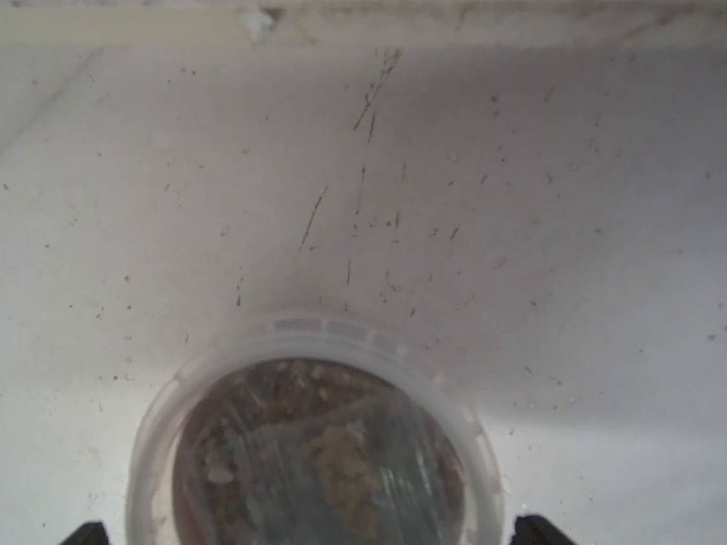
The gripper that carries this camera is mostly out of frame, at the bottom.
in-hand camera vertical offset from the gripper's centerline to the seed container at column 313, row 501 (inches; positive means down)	-0.7
